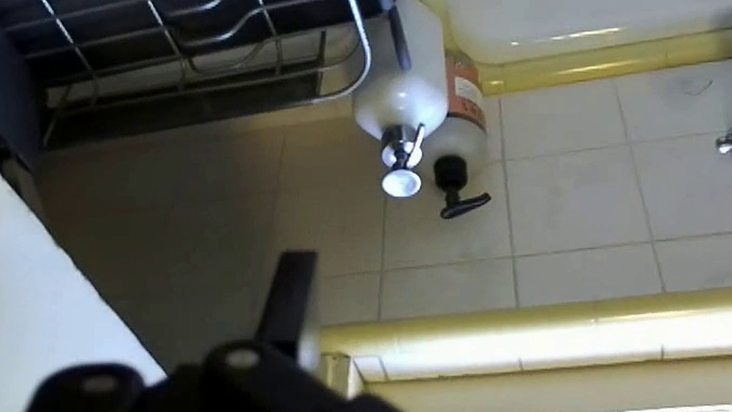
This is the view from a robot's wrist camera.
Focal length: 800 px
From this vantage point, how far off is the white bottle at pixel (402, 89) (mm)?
I'd say 615 mm.
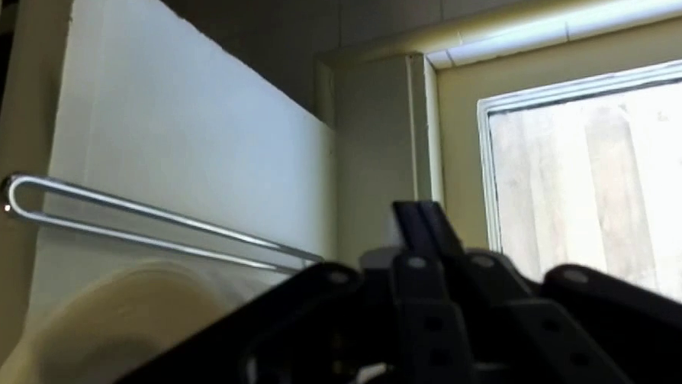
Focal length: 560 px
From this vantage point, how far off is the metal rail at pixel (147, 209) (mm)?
I'd say 291 mm.
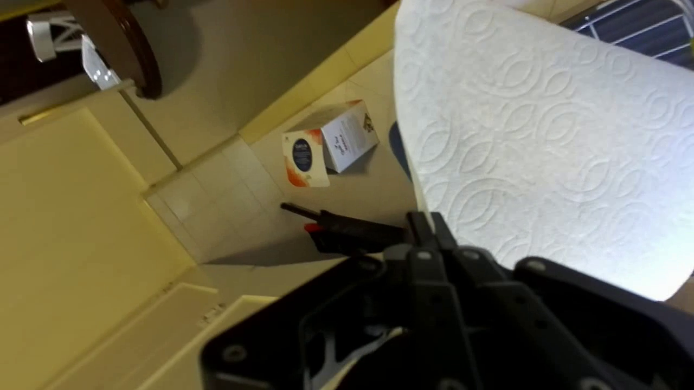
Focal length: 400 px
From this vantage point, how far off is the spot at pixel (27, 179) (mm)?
I'd say 926 mm.
